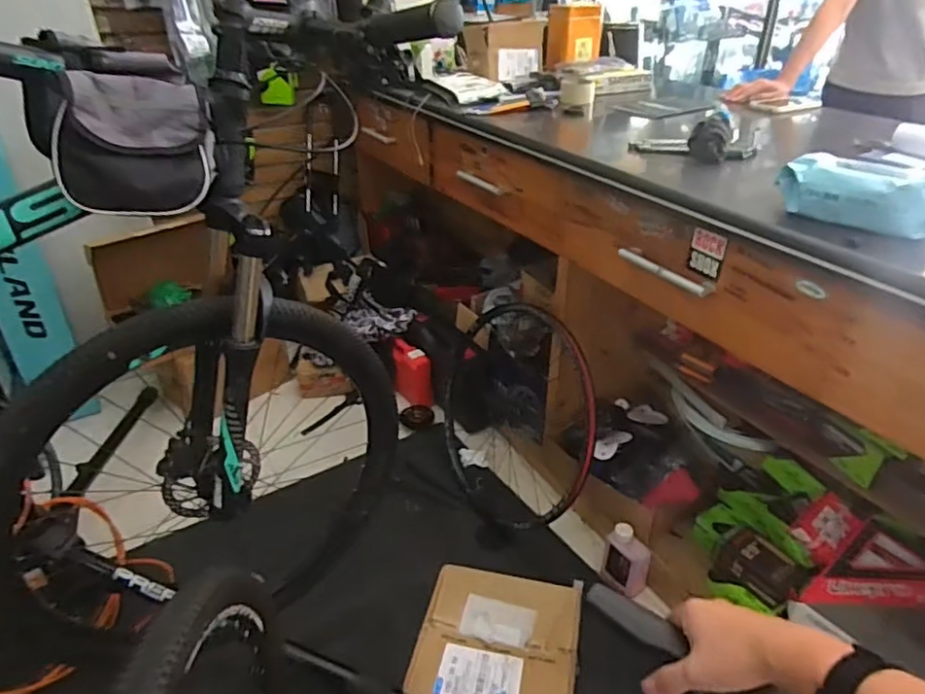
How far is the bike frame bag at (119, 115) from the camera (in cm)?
67.3
